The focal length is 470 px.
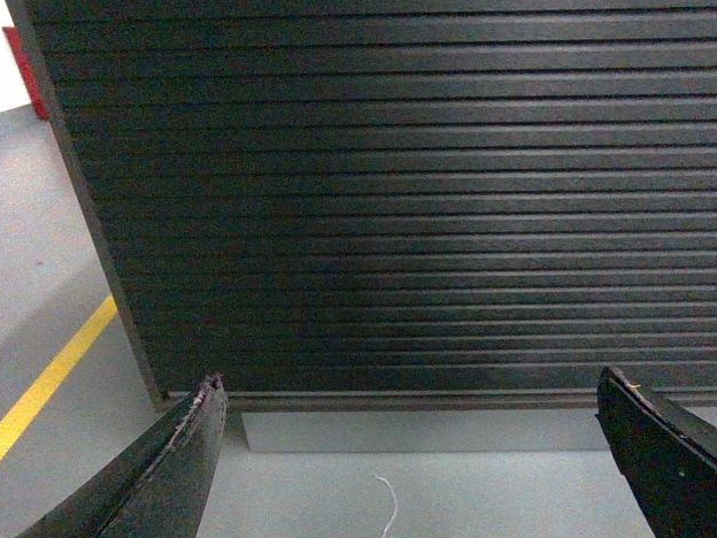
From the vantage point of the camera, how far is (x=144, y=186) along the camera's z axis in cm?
47.4

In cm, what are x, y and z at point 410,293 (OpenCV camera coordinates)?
(6.0, 2.8, 52.7)

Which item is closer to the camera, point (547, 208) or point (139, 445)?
point (139, 445)

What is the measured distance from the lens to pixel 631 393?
85 millimetres

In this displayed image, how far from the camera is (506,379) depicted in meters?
0.597

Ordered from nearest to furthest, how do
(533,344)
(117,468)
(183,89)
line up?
1. (117,468)
2. (183,89)
3. (533,344)

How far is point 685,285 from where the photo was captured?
1.699 ft

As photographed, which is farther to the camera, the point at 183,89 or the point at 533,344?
the point at 533,344

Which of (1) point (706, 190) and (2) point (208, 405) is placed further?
(1) point (706, 190)

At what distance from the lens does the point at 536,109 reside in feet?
1.380

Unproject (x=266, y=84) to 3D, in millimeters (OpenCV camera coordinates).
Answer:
(-83, -165, 416)

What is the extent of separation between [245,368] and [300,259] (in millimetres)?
179

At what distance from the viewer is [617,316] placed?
1.774 feet

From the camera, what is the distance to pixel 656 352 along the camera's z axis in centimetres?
56.4

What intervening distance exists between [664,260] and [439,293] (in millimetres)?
252

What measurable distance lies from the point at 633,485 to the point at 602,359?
1.778 feet

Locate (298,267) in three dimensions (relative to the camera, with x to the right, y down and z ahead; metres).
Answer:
(-0.067, -0.002, 0.513)

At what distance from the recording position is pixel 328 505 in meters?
0.646

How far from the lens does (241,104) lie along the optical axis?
42.7 cm

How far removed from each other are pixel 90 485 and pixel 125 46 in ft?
1.439

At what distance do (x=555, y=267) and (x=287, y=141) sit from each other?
315 millimetres

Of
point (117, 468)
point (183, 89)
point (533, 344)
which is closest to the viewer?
point (117, 468)

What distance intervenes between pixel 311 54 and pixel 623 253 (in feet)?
1.260
